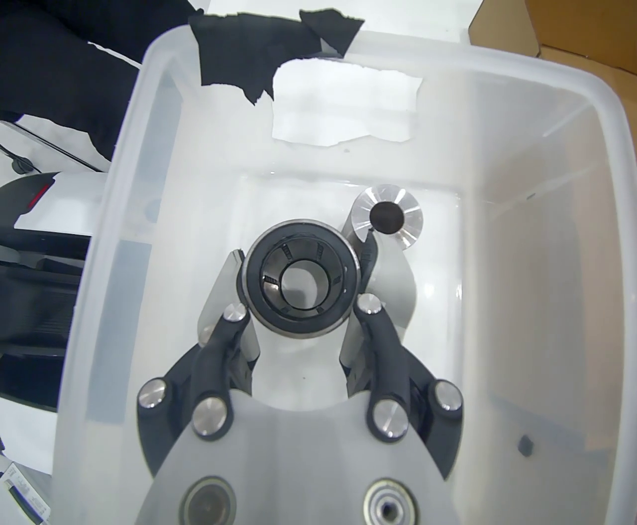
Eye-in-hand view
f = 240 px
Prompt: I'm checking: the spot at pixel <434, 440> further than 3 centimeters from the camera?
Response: yes

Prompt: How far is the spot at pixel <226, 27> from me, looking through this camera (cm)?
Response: 8.7

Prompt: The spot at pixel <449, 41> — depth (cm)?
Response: 20.5

